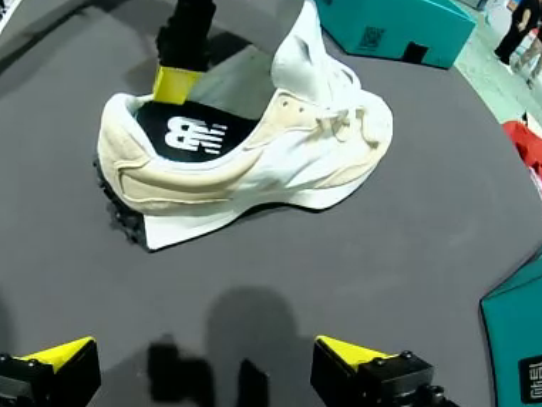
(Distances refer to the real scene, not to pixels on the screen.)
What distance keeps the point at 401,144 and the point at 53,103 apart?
0.44 meters

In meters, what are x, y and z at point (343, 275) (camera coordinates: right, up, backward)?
(0.066, -0.062, -0.259)

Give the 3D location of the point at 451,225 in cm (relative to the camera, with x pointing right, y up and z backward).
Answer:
(22.2, -2.0, -31.8)

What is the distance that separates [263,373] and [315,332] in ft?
0.17

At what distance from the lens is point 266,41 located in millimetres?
414

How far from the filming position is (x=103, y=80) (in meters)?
0.32

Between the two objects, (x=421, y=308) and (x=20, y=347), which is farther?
(x=421, y=308)

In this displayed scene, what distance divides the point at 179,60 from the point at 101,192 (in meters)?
0.15

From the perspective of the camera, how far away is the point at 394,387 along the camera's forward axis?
0.208 ft

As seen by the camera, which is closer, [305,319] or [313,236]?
[305,319]

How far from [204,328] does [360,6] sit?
47.0 cm

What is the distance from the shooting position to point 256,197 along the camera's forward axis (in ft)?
0.79

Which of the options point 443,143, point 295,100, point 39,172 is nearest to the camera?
point 295,100

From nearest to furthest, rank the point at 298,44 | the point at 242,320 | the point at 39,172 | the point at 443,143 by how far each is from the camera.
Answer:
the point at 298,44 < the point at 242,320 < the point at 39,172 < the point at 443,143

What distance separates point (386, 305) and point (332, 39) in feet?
1.40

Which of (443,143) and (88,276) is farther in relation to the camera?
(443,143)

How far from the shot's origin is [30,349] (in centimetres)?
16.6

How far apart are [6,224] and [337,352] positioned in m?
0.30

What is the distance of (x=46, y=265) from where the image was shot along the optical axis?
8.02 inches

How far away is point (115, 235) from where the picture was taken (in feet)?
0.76

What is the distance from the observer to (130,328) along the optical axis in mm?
199

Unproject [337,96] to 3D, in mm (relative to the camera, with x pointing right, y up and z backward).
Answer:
(54, 83, -221)

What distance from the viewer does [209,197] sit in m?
0.20
